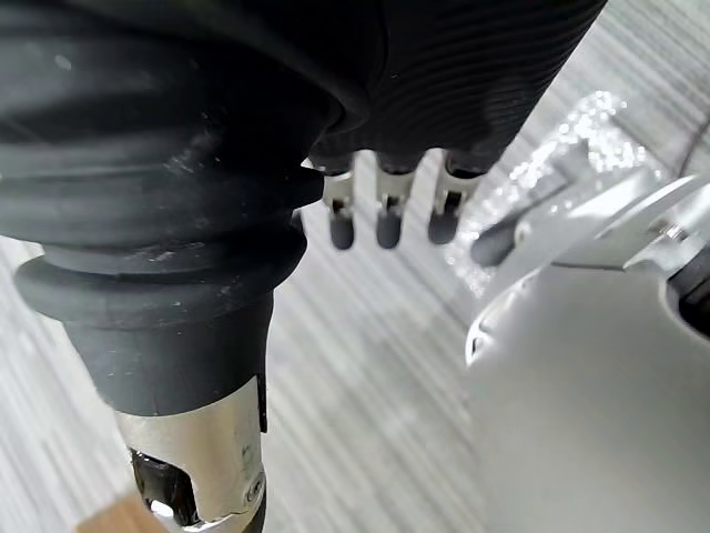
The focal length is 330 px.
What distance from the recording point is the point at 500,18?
0.201 ft

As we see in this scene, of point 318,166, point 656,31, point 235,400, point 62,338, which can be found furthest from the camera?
point 62,338

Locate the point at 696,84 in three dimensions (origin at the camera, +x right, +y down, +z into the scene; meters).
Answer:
(0.578, -0.320, 0.538)

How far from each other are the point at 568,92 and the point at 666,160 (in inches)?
7.77

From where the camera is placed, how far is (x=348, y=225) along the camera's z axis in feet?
0.55

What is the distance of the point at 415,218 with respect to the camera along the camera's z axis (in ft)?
1.95

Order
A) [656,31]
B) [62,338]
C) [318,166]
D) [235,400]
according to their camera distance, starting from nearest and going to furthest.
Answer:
[235,400] → [318,166] → [656,31] → [62,338]

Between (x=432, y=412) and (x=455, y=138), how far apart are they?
613 millimetres

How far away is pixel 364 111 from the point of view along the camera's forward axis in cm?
6.8

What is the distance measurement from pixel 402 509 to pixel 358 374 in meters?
0.28

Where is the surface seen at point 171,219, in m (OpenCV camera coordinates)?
(-0.025, -0.008, 0.048)

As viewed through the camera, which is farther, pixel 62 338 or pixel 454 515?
pixel 62 338

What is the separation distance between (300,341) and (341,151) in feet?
2.08

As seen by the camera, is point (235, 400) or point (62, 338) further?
point (62, 338)

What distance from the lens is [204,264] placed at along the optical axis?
0.176ft

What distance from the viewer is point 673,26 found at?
54.1 centimetres

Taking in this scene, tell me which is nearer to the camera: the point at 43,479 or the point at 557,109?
the point at 557,109

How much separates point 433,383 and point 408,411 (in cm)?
7.6

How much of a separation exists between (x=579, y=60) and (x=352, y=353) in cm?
67.0

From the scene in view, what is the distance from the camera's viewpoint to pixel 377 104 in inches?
3.27

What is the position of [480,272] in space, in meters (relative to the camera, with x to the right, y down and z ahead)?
(0.228, -0.010, 0.571)

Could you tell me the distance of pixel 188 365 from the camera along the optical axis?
6.0 cm

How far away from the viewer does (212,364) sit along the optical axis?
62 mm
